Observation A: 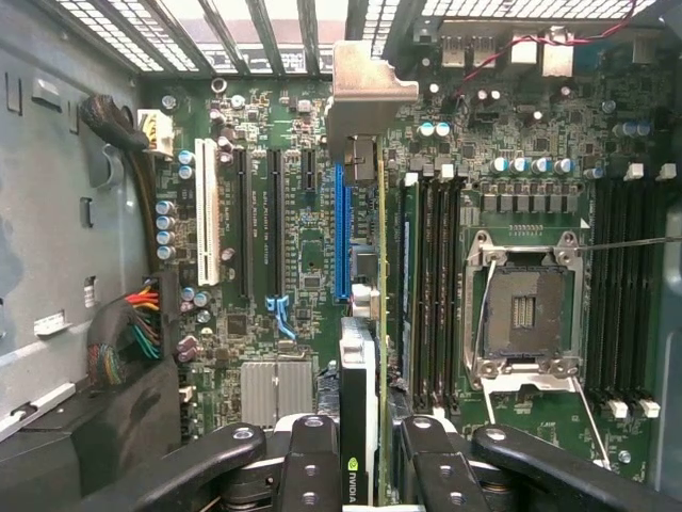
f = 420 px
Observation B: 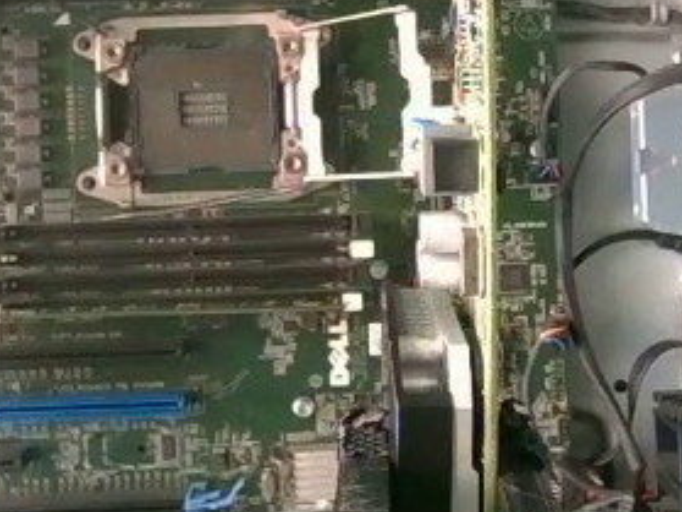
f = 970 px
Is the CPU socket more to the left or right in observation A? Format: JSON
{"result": "right"}

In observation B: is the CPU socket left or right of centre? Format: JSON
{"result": "left"}

